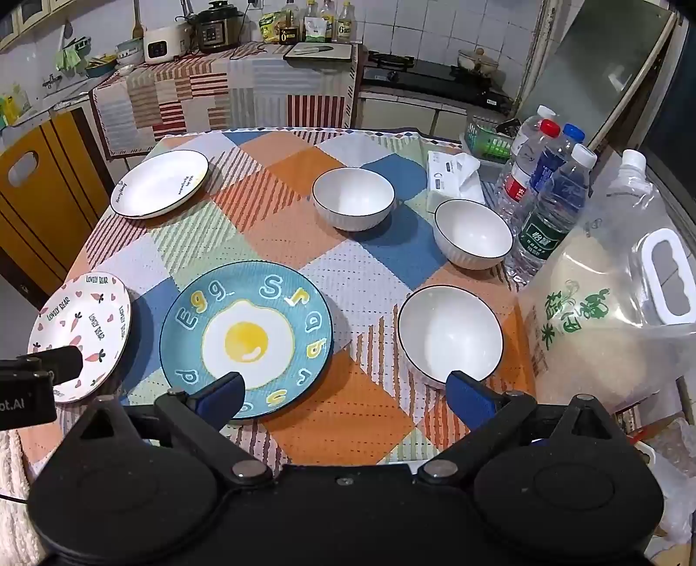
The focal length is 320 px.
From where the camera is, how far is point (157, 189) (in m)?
0.528

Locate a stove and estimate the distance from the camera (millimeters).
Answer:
(435, 83), 1176 millimeters

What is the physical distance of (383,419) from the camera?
33.2 cm

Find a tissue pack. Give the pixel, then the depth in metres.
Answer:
(453, 179), 0.492 metres

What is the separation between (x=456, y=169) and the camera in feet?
1.656

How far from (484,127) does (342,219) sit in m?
0.384

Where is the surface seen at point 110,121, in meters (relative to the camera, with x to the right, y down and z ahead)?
(-1.225, -0.950, 1.175)

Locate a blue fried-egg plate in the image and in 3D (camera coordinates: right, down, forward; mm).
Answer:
(246, 338), at (-115, 41, 370)

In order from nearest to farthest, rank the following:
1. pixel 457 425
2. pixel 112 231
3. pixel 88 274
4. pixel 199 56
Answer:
pixel 457 425
pixel 88 274
pixel 112 231
pixel 199 56

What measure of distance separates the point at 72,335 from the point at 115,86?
1493mm

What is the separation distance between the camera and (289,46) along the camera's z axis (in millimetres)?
1165

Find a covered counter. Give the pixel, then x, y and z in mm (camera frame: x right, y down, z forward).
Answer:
(226,96), at (-525, -924, 1179)

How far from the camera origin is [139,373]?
1.111ft

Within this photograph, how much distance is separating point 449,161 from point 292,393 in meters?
0.470

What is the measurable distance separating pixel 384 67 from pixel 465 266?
4.150 ft

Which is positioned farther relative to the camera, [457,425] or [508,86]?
[508,86]

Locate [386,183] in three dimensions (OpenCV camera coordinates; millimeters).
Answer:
(64, -181, 471)

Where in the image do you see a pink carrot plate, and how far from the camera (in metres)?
(83, 331), 0.351 metres

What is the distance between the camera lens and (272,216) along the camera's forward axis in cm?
49.8

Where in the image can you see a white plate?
[159, 183]

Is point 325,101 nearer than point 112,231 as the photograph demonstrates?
No

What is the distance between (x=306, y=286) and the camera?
0.389 m

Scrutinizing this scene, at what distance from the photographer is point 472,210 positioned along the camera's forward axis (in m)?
0.459
